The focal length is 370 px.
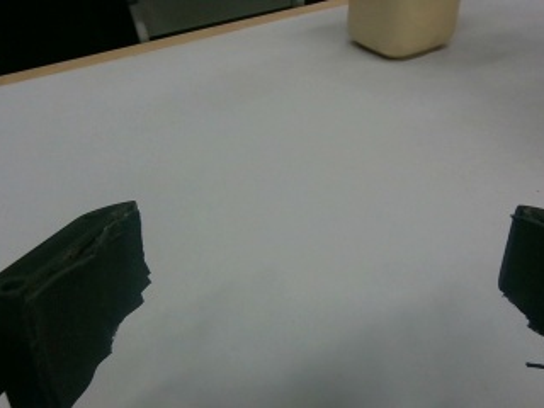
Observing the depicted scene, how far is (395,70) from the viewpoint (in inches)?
12.62

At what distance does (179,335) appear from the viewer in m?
0.16

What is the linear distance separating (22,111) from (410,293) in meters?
0.34

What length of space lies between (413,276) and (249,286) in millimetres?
75

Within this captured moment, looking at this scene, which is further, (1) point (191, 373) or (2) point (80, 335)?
(1) point (191, 373)

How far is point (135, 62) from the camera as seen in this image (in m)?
0.39

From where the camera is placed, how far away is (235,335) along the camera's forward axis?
153 millimetres

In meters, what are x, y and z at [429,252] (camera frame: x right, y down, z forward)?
(0.076, 0.023, 0.174)

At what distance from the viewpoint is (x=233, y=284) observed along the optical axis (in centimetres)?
17.1

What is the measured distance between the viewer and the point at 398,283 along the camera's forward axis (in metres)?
0.16

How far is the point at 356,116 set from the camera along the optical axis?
0.27m

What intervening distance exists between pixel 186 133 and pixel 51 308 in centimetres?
22.3

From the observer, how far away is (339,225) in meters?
0.19

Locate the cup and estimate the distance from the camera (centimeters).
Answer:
(403, 28), 31.2 centimeters

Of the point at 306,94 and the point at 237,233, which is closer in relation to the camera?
the point at 237,233

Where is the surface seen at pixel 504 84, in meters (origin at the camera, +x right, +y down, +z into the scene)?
(0.187, -0.096, 0.287)

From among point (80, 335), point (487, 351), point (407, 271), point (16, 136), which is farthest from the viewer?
point (16, 136)

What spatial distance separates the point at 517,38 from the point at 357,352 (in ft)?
1.21
